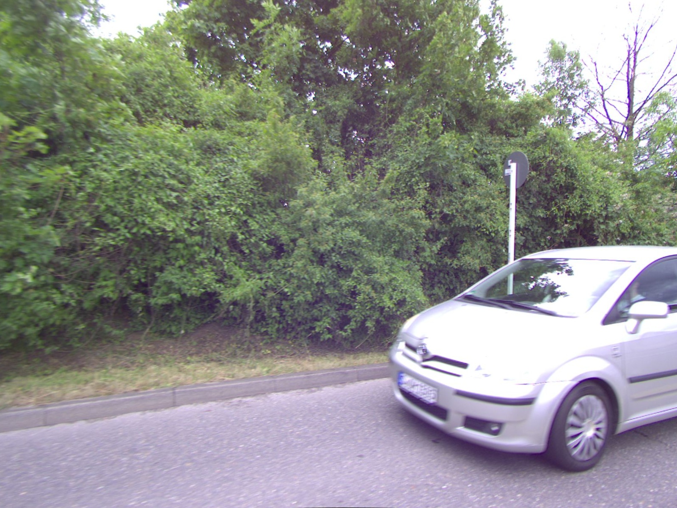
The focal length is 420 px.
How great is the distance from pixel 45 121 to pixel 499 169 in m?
7.61

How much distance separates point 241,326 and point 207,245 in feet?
4.60

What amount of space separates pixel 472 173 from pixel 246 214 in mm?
4841

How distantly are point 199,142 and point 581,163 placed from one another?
7.60 metres

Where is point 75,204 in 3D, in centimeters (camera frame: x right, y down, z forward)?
(-288, -52, 464)

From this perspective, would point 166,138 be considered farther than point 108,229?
Yes

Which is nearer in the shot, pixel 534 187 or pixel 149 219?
pixel 149 219

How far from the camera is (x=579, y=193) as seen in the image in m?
8.64

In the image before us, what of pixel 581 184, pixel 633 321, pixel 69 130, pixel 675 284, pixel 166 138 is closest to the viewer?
pixel 633 321

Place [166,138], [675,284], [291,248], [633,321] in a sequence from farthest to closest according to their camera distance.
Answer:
[291,248] > [166,138] > [675,284] > [633,321]

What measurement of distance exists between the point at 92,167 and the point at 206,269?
1729mm

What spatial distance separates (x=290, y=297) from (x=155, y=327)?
6.13 ft

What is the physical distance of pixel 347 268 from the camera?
6.33 metres

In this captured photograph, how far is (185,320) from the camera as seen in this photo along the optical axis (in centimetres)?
606

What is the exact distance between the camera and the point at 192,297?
6.27 m

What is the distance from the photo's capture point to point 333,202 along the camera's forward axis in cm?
625

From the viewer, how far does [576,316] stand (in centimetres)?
337

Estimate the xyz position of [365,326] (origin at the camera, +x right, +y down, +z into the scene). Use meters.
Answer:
(0.45, 1.16, 6.94)

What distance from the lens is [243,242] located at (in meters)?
6.34

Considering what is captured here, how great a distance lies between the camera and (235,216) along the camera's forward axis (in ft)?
20.2

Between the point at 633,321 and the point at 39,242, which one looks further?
the point at 39,242

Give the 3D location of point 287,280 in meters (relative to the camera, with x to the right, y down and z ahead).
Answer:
(-0.76, 0.38, 6.30)

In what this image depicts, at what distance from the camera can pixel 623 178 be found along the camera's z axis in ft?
31.6
